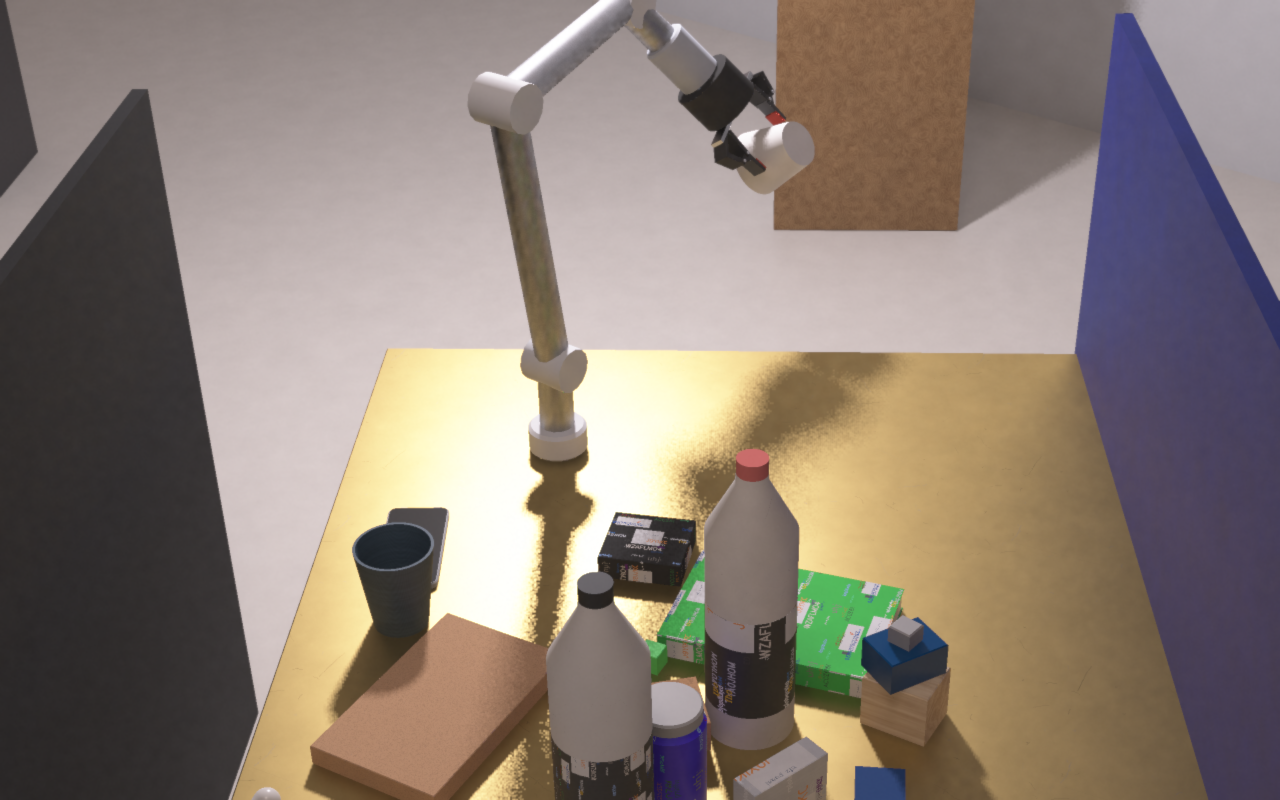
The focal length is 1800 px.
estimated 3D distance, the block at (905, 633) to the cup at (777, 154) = 0.85 metres
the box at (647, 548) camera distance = 1.98 metres
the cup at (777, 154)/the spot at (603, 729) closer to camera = the spot at (603, 729)
